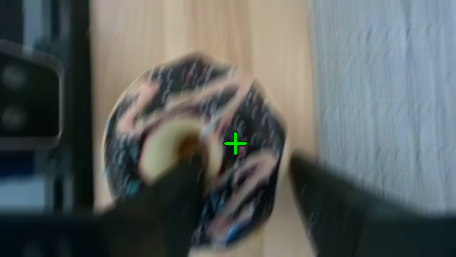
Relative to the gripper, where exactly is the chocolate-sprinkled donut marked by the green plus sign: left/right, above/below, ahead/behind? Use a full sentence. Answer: To land the fingertips on the chocolate-sprinkled donut marked by the green plus sign, translate the gripper 0.7 cm left, 1.8 cm up and 1.0 cm back.
